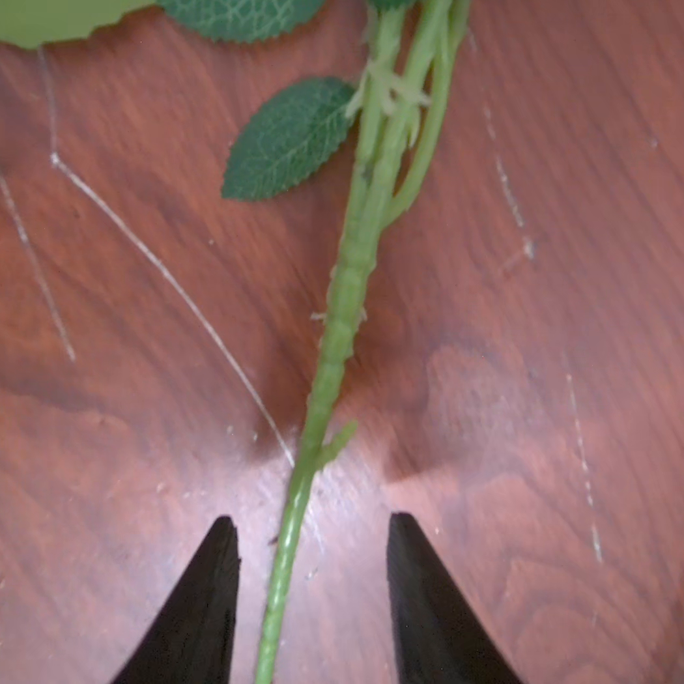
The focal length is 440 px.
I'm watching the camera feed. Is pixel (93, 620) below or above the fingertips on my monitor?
Below.
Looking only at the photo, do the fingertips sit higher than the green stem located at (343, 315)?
No.
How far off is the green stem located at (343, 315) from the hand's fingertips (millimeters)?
About 46 mm.
